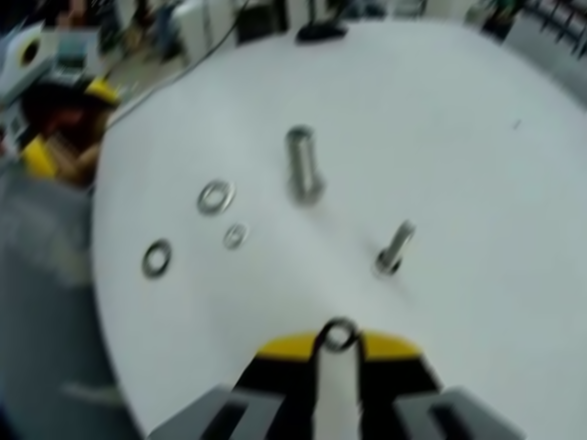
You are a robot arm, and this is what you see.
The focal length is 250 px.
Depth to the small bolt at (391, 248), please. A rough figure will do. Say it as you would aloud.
fourteen centimetres
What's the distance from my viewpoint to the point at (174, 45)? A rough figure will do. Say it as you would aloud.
two hundred fifty-seven centimetres
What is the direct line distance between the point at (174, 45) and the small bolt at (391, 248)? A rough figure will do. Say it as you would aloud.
three hundred ninety-three centimetres
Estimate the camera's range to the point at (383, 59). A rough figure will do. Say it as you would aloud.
thirty-four centimetres
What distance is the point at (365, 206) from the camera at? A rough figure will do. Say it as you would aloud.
twenty centimetres
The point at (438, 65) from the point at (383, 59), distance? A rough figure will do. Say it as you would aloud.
eleven centimetres
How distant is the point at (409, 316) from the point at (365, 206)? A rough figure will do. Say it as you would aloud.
ten centimetres
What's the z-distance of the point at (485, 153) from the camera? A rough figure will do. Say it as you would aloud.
twenty-two centimetres
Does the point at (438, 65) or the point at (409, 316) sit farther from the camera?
the point at (438, 65)
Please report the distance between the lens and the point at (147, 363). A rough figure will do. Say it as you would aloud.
sixteen centimetres
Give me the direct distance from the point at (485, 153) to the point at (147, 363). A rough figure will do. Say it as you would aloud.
forty-one centimetres
